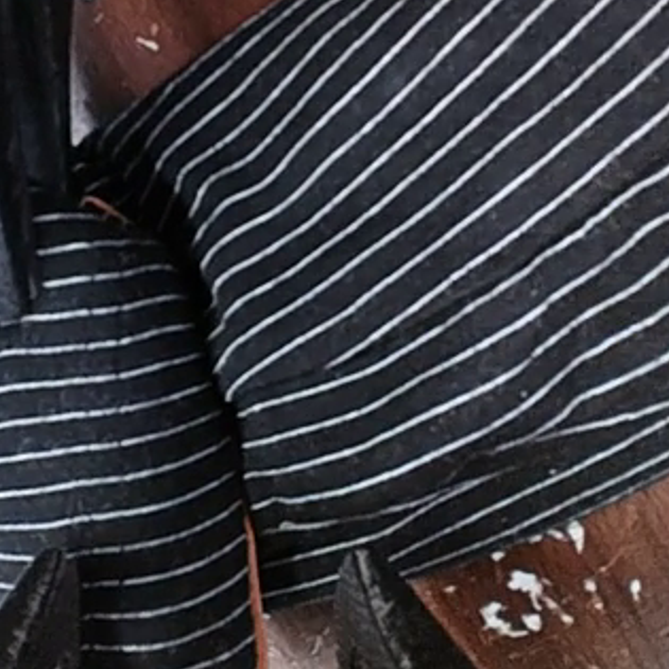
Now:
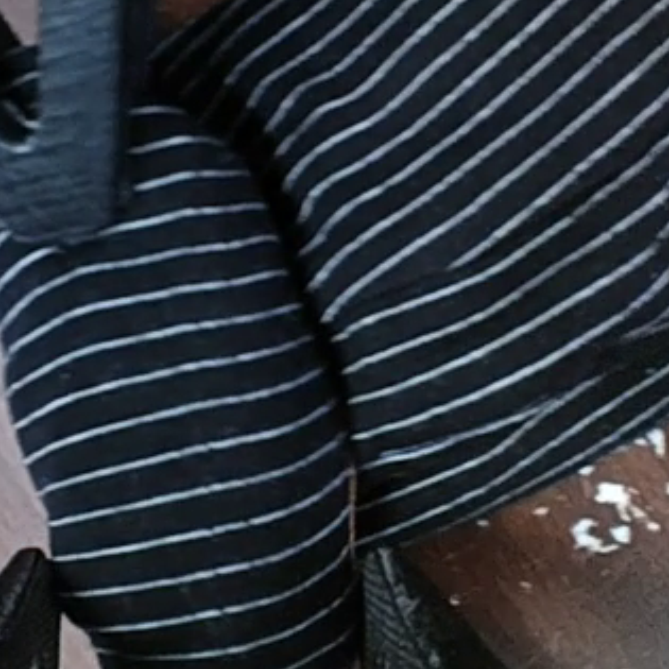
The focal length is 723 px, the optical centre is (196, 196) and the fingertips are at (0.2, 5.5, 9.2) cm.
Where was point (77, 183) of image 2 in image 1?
out of view
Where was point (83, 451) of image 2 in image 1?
[6, 506]
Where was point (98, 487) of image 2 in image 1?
[18, 537]
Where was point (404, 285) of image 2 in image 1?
[286, 379]
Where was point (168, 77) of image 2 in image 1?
[114, 158]
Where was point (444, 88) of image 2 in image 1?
[340, 183]
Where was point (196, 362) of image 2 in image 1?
[84, 445]
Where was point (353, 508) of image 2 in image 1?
[255, 567]
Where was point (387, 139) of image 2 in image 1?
[284, 233]
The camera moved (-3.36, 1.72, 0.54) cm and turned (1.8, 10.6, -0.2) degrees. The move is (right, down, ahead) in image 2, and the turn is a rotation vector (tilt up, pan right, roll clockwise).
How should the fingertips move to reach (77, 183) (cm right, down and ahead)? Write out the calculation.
Same point in image 1: out of view, so can't triangulate
Depth by eye ≈ 9.2 cm
Right of the camera = (x − centre x) × depth ÷ focal length = (77 − 196) × 9.2 ÷ 723 = -1.5 cm
Down from the camera = (y − centre y) × depth ÷ focal length = (183 − 196) × 9.2 ÷ 723 = -0.2 cm
From the fingertips = (right, down, depth) − fingertips = (-1.5, -0.2, 9.2) − (0.2, 5.5, 9.2) = (-1.7, -5.7, 0.0) cm
Between the fingers? no
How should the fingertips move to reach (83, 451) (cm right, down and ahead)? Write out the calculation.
Same point in image 1: (6, 506)
Lens distortion: significant, but it mostly cancels in the depth
With the camera's turn undone = (6, 506) rotated by (-1.8, -10.6, 0.2) degrees = (-152, 556)
Shift in x = -152 − 83 = -235 px
Pixels from centre = -152 − 196 = -348 px
Depth = (focal length × move right − pixels from centre × move ahead) ÷ shift = (723 × (-3.36) − (-348) × 0.54) ÷ (-235) = (-2429.28 − (-187.92)) ÷ (-235) = -2241.36 ÷ (-235) = 9.5 cm
Right of the camera ≈ -1.6 cm
Down from the camera ≈ 3.5 cm
From the fingertips = (right, down, depth) − fingertips = (-1.6, 3.5, 9.5) − (0.2, 5.5, 9.2) = (-1.8, -2.0, 0.3) cm
Between the fingers? maybe
